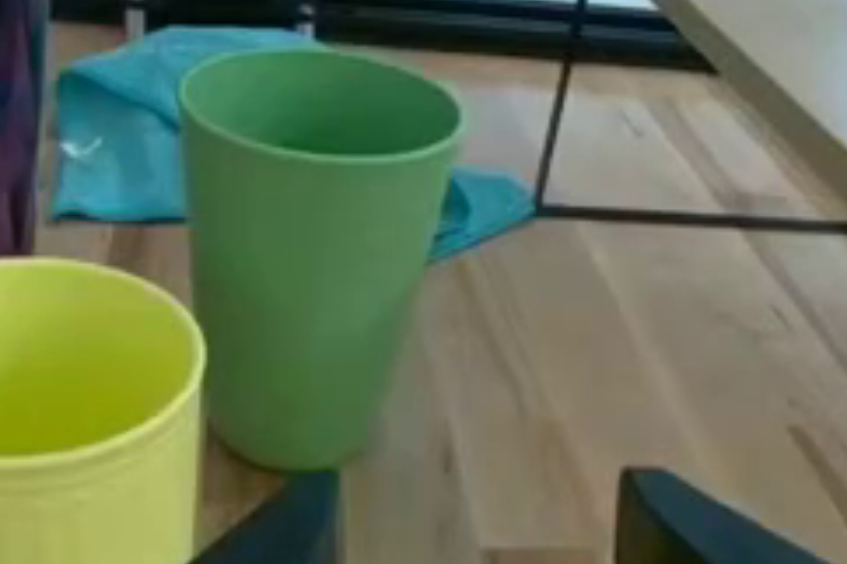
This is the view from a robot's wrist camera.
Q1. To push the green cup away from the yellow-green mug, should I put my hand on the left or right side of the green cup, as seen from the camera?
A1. left

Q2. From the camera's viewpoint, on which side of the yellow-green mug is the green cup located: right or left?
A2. right

